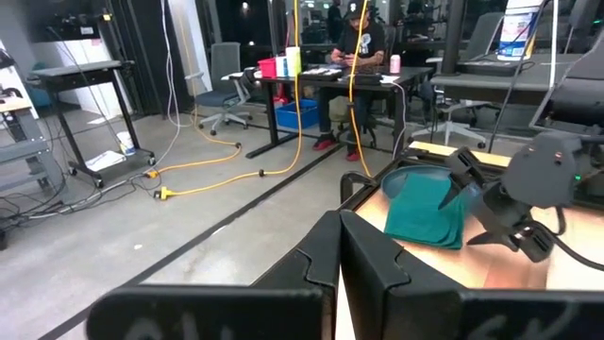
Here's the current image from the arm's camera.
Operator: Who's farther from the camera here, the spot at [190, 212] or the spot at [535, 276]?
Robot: The spot at [190, 212]
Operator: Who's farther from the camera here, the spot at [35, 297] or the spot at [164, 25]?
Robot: The spot at [164, 25]
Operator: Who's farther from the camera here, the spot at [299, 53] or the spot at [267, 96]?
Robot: The spot at [267, 96]
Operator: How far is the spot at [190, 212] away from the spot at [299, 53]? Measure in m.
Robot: 1.43 m
